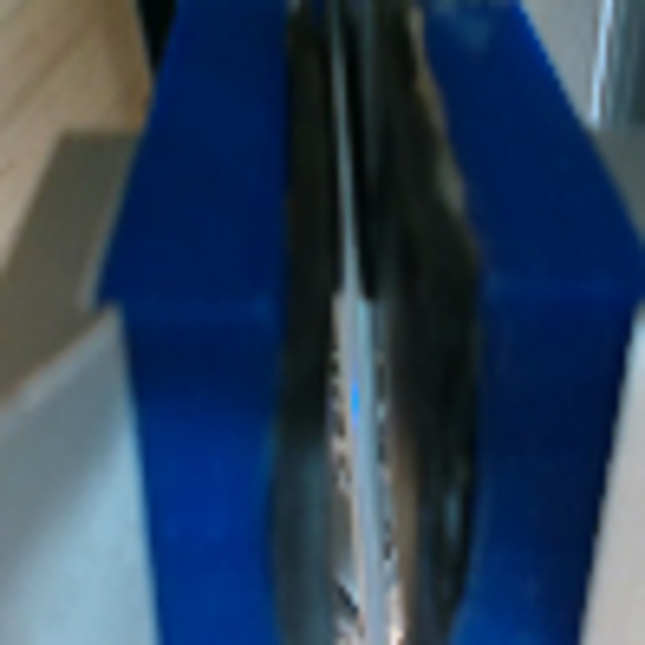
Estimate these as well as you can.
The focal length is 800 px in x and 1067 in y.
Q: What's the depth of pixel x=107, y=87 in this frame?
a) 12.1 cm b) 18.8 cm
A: b
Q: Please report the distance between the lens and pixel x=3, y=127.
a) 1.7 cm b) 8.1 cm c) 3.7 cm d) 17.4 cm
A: d
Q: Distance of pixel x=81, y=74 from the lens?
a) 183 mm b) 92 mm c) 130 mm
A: a
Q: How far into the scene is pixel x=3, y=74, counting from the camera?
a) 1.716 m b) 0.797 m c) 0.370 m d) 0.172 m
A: d
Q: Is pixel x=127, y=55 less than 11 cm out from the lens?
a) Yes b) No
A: b
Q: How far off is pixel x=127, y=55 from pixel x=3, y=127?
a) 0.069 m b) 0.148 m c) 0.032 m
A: c
